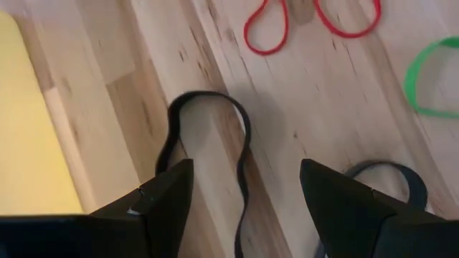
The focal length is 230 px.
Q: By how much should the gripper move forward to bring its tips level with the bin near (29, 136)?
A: The bin near (29, 136): 7.8 cm.
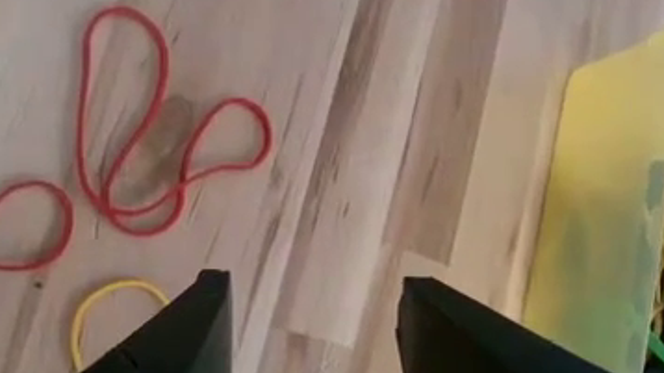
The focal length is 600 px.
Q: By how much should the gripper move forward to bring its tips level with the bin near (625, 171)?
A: The bin near (625, 171): 17.9 cm.
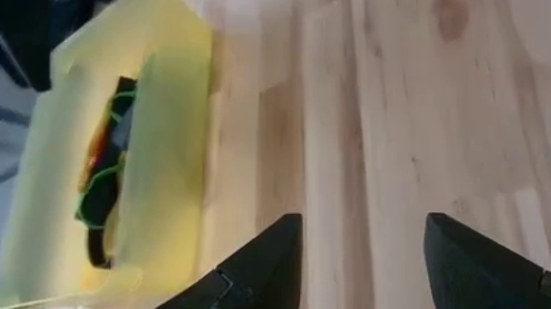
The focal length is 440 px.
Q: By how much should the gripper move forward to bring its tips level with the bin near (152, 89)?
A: The bin near (152, 89): 22.6 cm.
